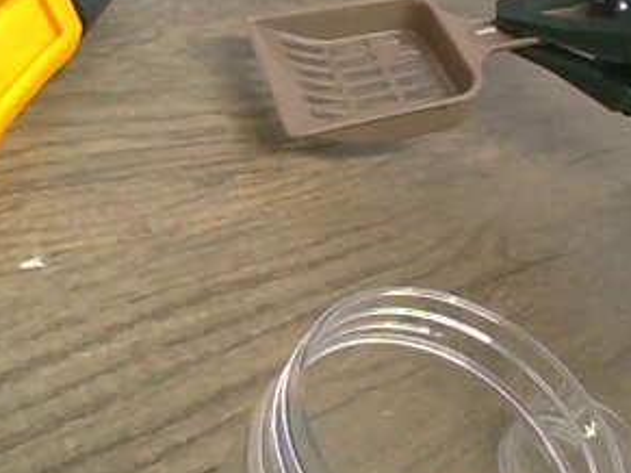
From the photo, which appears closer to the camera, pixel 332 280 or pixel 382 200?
pixel 332 280

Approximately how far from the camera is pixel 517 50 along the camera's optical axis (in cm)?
42.4

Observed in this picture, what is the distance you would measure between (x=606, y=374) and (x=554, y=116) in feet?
0.80

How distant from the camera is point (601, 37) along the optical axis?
15.62 inches

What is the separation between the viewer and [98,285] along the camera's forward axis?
299 mm

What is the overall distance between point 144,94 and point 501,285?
0.18 meters

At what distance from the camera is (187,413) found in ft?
0.90

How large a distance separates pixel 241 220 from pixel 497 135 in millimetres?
210

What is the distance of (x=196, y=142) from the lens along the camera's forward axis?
38.1 cm

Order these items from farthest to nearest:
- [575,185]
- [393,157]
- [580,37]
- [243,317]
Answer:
[575,185], [393,157], [580,37], [243,317]

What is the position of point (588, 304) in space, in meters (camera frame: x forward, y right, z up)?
(0.402, 0.134, -0.034)

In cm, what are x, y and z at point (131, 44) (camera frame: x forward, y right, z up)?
(42.0, -8.5, 9.0)

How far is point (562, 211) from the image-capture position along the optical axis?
0.46 meters

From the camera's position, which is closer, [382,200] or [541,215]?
[382,200]

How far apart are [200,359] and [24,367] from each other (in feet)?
0.17

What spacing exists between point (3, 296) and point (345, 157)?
0.18 metres

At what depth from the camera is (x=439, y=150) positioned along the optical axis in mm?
459

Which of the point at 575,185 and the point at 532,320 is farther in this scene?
the point at 575,185

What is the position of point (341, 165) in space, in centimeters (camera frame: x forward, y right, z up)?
(41.0, 1.3, 3.4)

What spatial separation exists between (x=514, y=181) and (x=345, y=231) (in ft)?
0.45

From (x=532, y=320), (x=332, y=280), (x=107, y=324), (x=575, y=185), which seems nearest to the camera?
(x=107, y=324)

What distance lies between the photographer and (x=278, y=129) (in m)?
0.41

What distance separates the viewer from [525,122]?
0.53 meters
